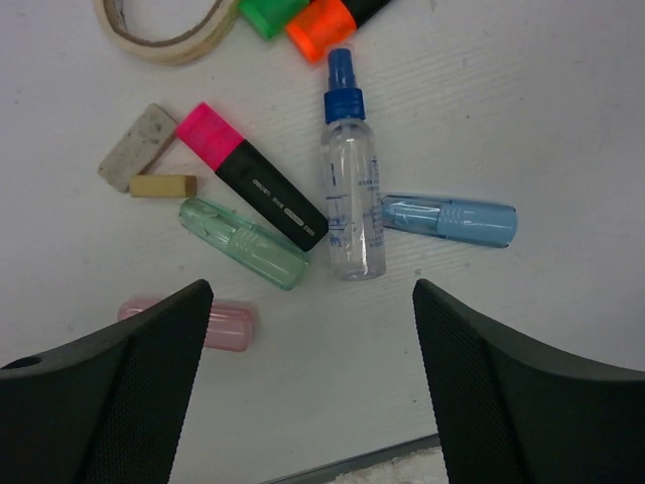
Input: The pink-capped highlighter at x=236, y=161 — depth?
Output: Approx. 225 mm
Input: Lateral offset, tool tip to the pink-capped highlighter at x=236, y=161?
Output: Left: 44 mm
